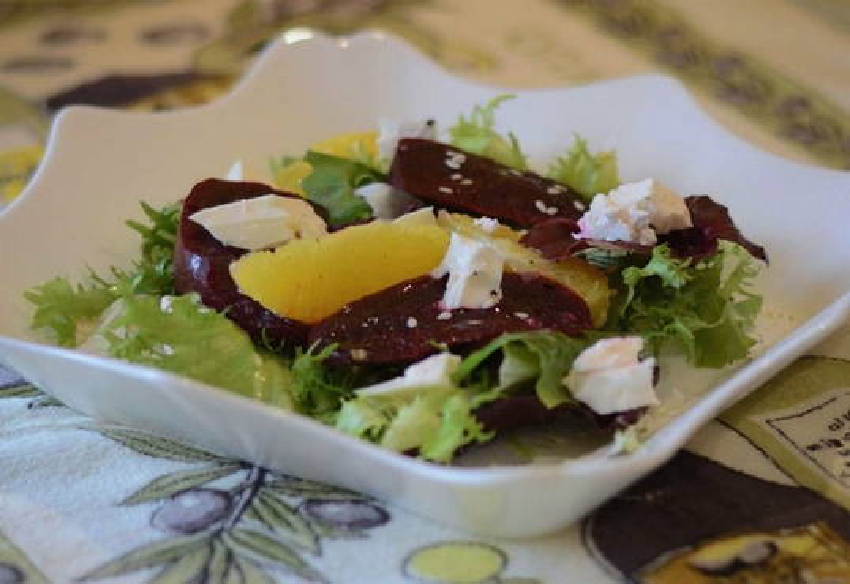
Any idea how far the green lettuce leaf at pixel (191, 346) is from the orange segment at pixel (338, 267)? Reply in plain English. Taking depth into account, the green lettuce leaf at pixel (191, 346) and the orange segment at pixel (338, 267) are 4.3 centimetres apart.
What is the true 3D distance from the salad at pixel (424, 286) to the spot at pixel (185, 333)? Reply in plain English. In the real scene, the salad at pixel (424, 286) and the spot at pixel (185, 333) are separated by 6.1 centimetres, point to point.
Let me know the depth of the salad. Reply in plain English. The salad appears at a camera distance of 45.3 centimetres.
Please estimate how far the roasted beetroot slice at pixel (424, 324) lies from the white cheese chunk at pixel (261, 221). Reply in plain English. The Euclidean distance from the roasted beetroot slice at pixel (424, 324) to the white cheese chunk at pixel (261, 221) measures 5.7 centimetres.
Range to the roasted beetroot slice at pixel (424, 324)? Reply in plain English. From the lens, the roasted beetroot slice at pixel (424, 324) is about 44.1 centimetres away.
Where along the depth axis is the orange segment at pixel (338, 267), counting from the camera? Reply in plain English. Along the camera's viewing axis, the orange segment at pixel (338, 267) is 45.7 centimetres out.
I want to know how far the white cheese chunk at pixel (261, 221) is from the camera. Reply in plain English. Relative to the camera, the white cheese chunk at pixel (261, 221) sits at a depth of 46.8 centimetres.
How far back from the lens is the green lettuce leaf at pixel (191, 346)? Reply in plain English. The camera sees the green lettuce leaf at pixel (191, 346) at a depth of 44.5 centimetres.
